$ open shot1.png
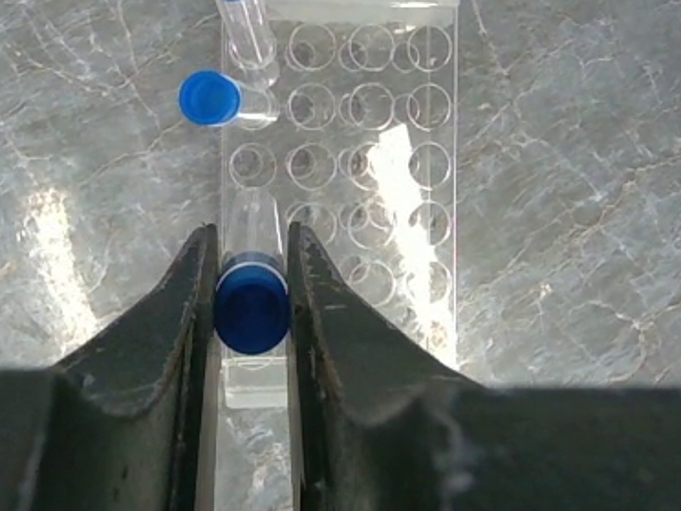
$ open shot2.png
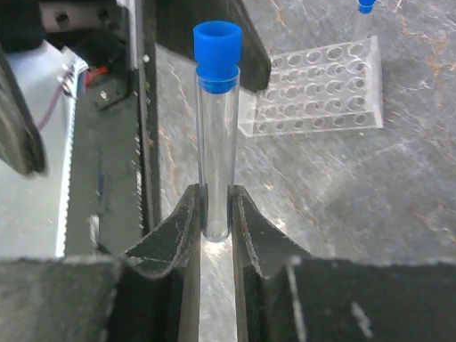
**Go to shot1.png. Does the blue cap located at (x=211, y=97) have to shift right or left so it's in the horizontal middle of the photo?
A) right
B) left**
A) right

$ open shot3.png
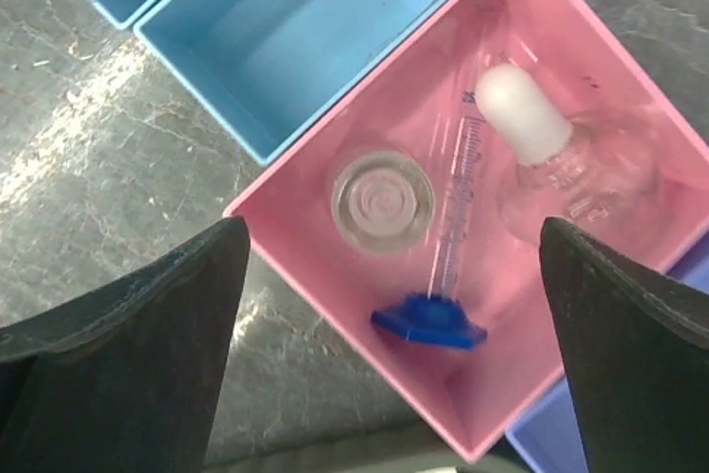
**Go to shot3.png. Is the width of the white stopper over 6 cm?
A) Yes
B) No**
B) No

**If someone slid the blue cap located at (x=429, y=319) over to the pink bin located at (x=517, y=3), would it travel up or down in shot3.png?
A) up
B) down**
A) up

